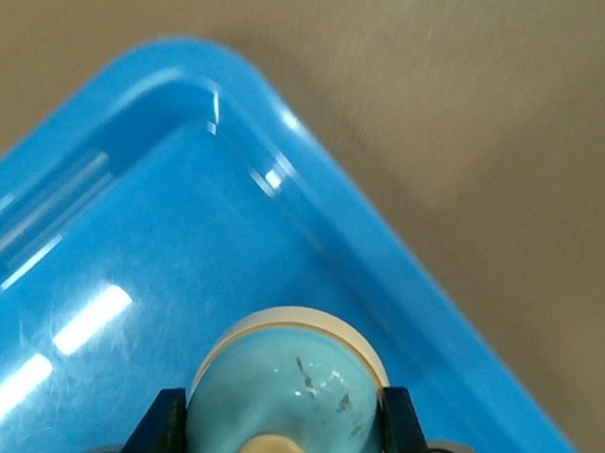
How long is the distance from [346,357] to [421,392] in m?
0.077

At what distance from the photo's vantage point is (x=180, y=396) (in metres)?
0.151

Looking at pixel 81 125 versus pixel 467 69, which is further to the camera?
pixel 467 69

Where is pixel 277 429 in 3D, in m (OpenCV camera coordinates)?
(-0.007, 0.053, 0.136)

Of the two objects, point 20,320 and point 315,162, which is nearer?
point 315,162

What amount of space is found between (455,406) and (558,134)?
0.117 metres

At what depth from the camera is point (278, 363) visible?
0.468ft

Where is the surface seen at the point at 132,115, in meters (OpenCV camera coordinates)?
(-0.057, -0.037, 0.176)

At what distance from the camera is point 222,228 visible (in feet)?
0.674

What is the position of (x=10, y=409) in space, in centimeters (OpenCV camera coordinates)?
(-11.8, 7.4, 21.2)

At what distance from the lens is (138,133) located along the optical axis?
18.6cm

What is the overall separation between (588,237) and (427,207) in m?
0.067

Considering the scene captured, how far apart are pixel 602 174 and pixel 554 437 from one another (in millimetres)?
103

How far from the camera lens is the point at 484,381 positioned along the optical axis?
179 millimetres

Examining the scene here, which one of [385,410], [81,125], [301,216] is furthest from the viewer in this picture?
[301,216]

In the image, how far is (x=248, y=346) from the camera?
0.149m

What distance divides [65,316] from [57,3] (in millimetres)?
124

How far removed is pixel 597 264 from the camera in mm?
207

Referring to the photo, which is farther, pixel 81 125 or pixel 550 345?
pixel 550 345

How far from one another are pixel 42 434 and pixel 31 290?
0.060m

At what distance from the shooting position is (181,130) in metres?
0.199

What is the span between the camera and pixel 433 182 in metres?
0.206

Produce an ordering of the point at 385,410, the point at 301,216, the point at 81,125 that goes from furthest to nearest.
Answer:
the point at 301,216 > the point at 81,125 > the point at 385,410
